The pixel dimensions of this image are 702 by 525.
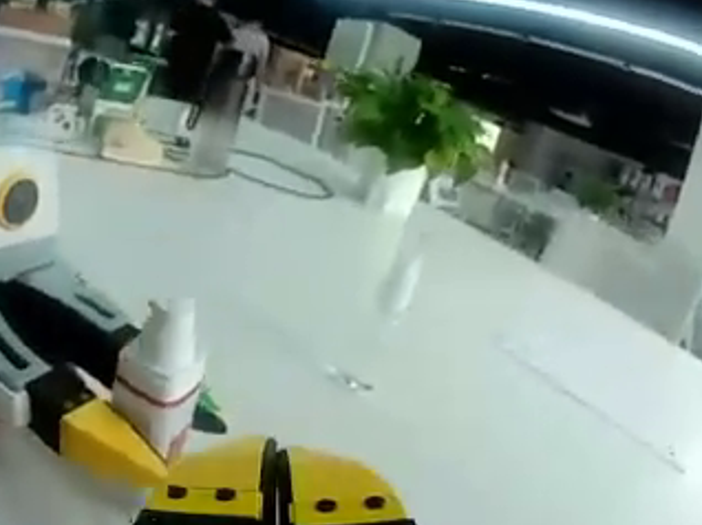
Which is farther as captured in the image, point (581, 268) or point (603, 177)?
point (603, 177)

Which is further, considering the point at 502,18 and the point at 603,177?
the point at 603,177

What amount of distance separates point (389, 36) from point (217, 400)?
5.620m

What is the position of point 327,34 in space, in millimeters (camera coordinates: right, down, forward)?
(-225, -2712, 5112)

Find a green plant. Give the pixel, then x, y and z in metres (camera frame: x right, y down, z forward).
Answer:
[418,129], at (0.137, -0.261, 0.896)

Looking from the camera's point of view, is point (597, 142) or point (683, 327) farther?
point (597, 142)

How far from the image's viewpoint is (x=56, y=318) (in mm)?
194

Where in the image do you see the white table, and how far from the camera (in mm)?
(539, 448), 363 mm

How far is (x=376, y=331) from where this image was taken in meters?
0.473

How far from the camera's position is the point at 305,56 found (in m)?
5.172

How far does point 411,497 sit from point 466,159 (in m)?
0.793

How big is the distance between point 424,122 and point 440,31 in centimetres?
474.8

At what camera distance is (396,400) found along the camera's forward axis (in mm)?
368

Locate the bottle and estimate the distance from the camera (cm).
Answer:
[160,371], 15.4 cm

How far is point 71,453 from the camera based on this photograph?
14.6cm

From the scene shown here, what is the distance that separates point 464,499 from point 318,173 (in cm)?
105.8

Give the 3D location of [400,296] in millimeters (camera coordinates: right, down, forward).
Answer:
(36, 25, 341)

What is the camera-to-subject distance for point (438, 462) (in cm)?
31.0

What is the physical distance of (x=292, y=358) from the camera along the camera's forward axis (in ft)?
1.225

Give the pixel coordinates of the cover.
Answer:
(349, 380)

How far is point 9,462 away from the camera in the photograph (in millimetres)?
170
